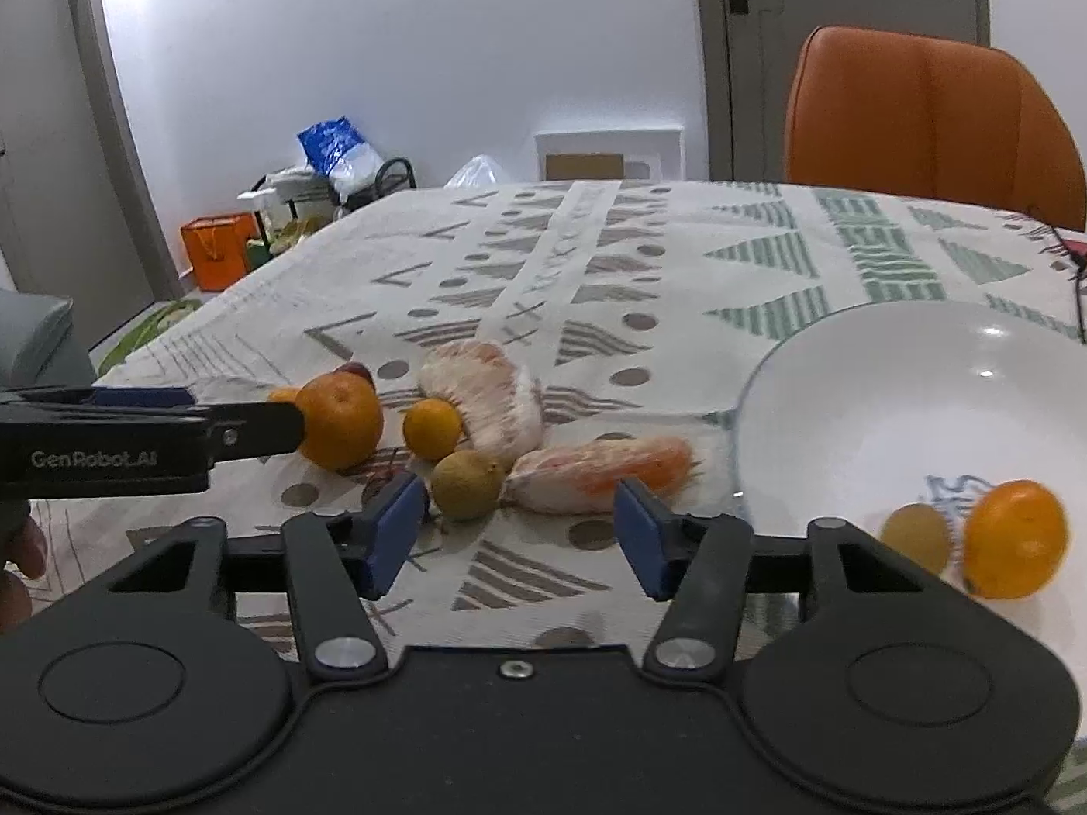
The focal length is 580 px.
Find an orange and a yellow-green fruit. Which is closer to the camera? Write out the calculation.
Orange: pixel (343, 419), depth ≈ 22.8 cm
Yellow-green fruit: pixel (468, 481), depth ≈ 20.0 cm
Depths: 20.0 < 22.8
Answer: yellow-green fruit
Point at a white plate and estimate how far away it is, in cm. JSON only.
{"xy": [890, 405], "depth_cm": 20.4}
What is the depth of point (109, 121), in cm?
198.9
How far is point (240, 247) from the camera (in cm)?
225.2
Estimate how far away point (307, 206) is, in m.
2.014
